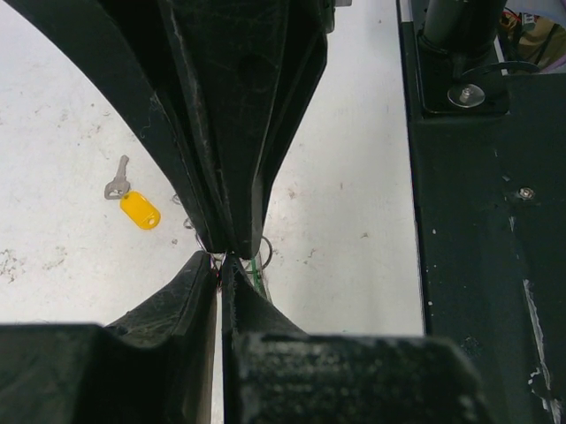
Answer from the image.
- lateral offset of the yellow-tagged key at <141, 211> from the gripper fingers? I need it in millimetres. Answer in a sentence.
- The left/right displacement of the yellow-tagged key at <141, 211> relative to the tool tip is 79 mm left.
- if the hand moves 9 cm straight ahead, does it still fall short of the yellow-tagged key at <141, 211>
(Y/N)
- Y
